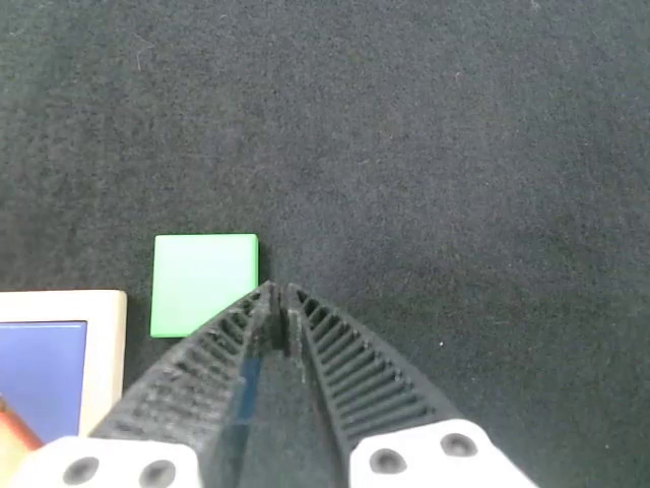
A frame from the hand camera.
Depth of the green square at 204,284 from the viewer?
0.16 metres
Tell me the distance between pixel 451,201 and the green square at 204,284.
0.10 metres
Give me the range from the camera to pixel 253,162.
0.18 metres
